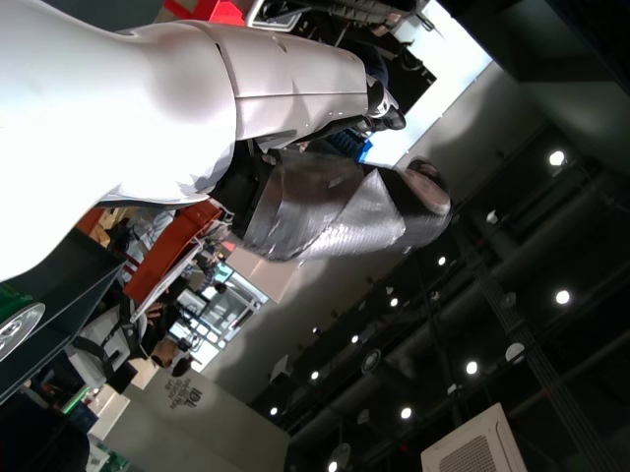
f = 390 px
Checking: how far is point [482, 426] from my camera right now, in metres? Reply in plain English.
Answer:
It's about 3.3 m away.
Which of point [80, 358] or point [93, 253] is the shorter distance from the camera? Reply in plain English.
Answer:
The nearer one is point [93, 253].
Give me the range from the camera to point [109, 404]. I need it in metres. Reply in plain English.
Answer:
Around 3.9 m.
